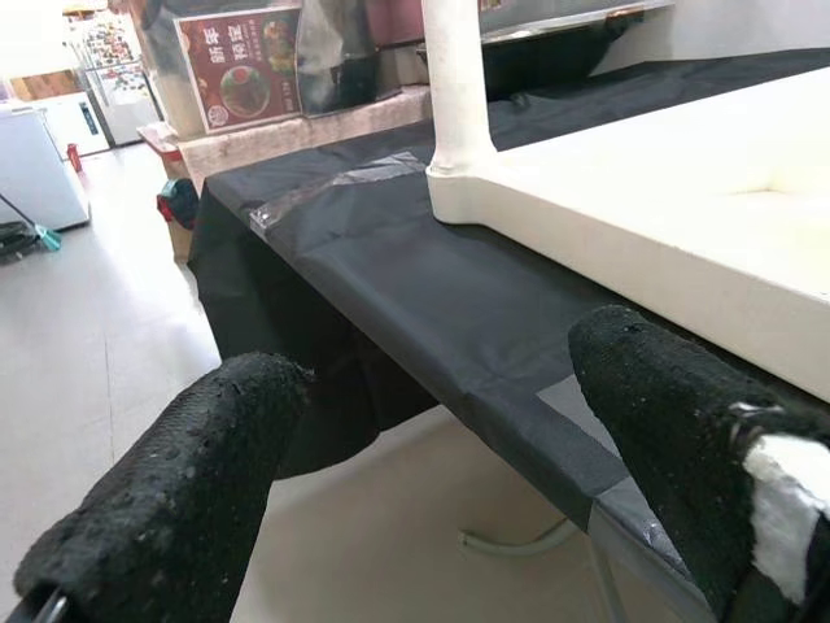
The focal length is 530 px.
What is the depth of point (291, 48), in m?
0.968
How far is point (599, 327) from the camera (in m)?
0.098
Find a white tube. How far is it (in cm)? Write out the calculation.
Position in the image: (450, 110)
Opposite edges: (431, 88), (484, 85)
Size in the image = sqrt((484 - 431)^2 + (88 - 85)^2) = 53 px
Real size: about 3.5 cm
Depth = focal length * real size / size in the image = 530 * 3.5 / 53 = 35.0 cm
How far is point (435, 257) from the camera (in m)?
0.323
